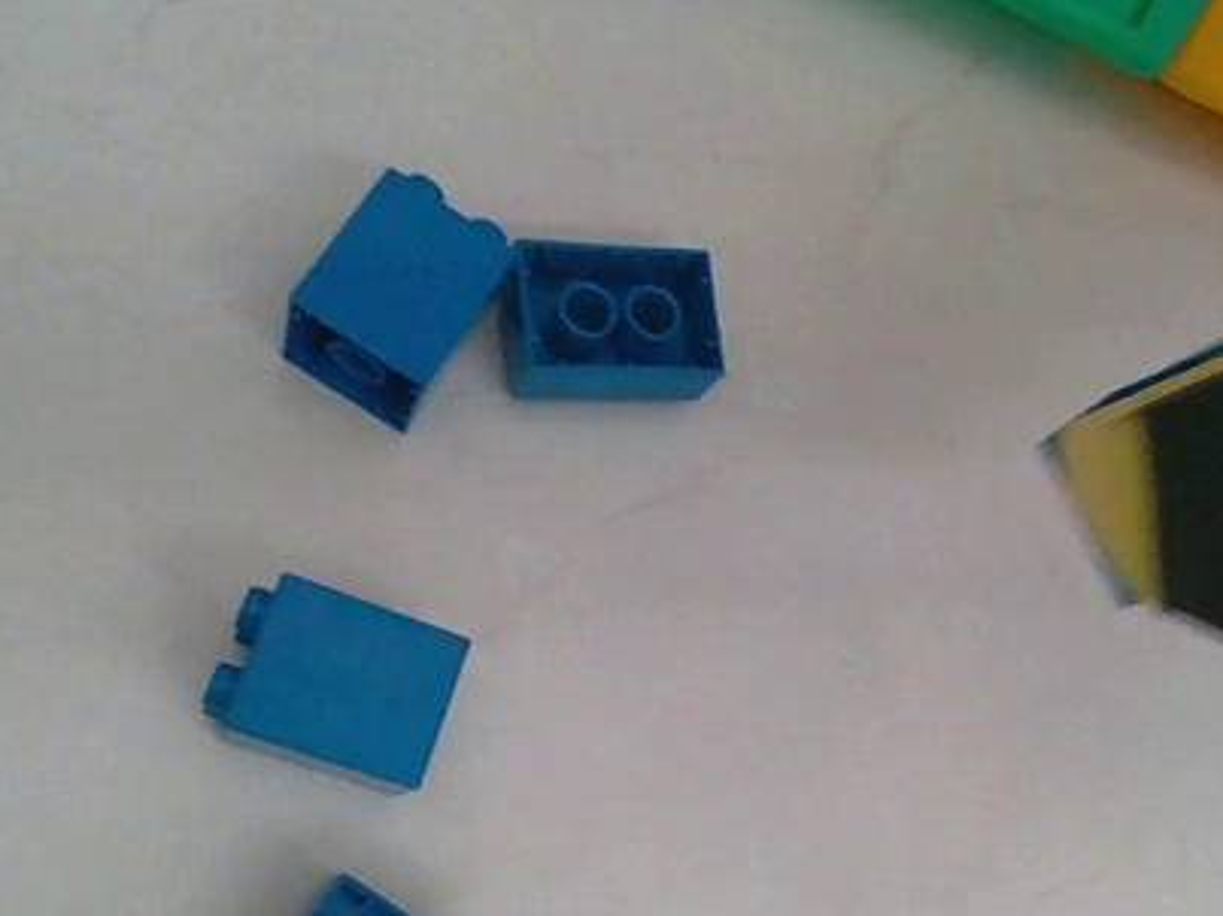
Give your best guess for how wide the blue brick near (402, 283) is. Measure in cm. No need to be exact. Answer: Approximately 3 centimeters
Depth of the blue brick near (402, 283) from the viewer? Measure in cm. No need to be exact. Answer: Approximately 25 centimeters
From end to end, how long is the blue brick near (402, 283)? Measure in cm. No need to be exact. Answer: Approximately 5 centimeters
